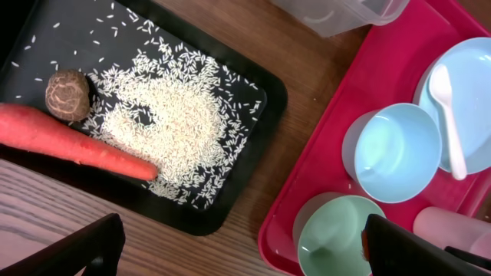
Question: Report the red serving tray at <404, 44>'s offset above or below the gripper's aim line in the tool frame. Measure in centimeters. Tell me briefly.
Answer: It's 4.1 cm up.

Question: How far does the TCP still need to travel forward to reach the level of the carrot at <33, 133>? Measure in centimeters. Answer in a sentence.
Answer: For the fingertips to be even with the carrot at <33, 133>, the arm must advance 12.7 cm.

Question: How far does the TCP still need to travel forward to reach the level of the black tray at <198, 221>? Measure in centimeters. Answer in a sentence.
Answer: For the fingertips to be even with the black tray at <198, 221>, the arm must advance 14.7 cm.

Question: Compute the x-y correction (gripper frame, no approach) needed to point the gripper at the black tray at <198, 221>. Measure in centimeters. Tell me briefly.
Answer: You'd move 5.5 cm left and 14.2 cm down.

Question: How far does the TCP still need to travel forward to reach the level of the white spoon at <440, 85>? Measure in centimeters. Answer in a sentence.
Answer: For the fingertips to be even with the white spoon at <440, 85>, the arm must advance 25.2 cm.

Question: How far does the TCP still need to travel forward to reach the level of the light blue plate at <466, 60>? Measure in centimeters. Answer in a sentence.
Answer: For the fingertips to be even with the light blue plate at <466, 60>, the arm must advance 28.6 cm.

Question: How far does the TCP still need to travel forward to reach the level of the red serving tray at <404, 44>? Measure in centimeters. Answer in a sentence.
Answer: For the fingertips to be even with the red serving tray at <404, 44>, the arm must advance 27.4 cm.

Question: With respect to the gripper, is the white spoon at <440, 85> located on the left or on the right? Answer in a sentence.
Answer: From the hand's current position, the white spoon at <440, 85> is to the right.

